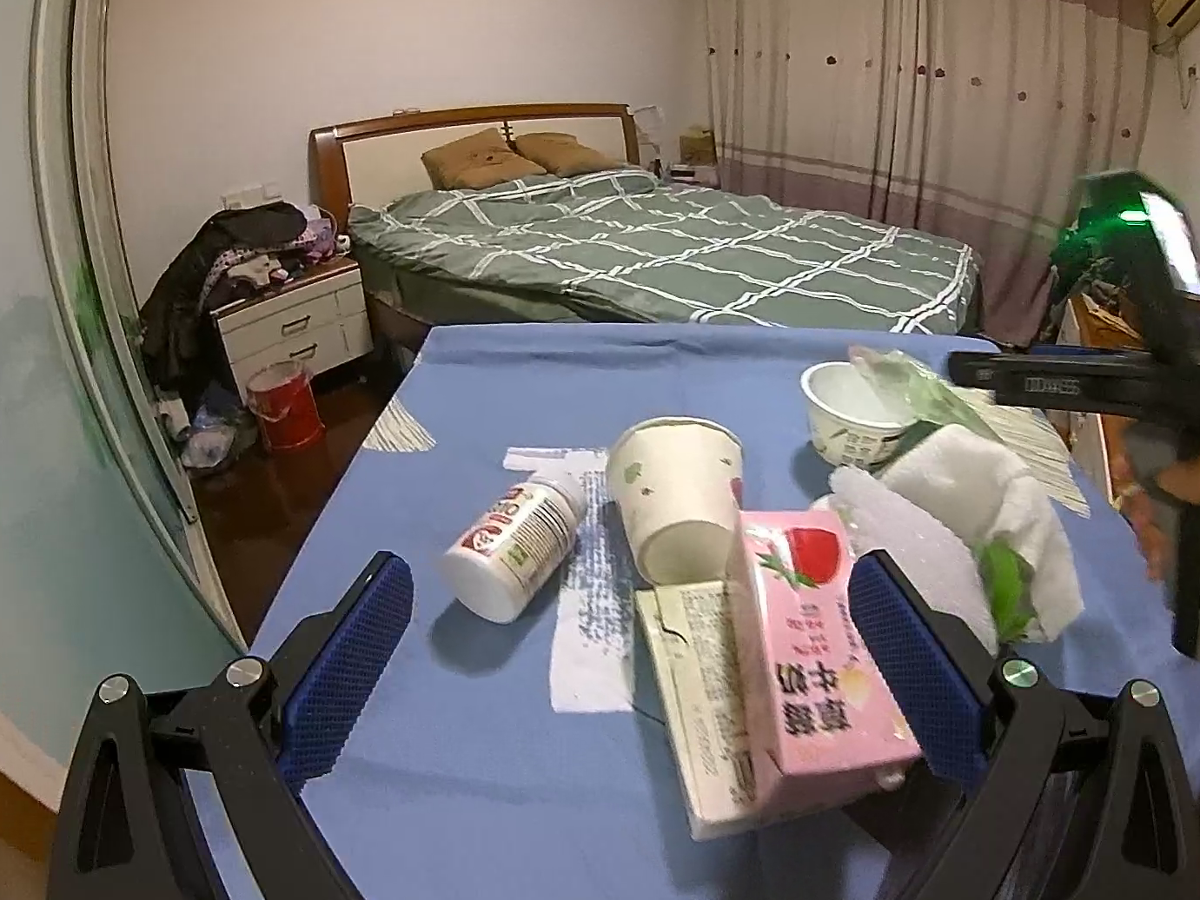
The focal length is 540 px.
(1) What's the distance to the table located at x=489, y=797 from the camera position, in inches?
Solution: 6.9 inches
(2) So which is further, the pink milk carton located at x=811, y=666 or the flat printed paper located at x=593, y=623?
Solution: the flat printed paper
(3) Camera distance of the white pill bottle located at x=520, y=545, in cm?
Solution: 25.0 centimetres
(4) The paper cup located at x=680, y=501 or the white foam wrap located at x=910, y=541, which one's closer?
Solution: the white foam wrap
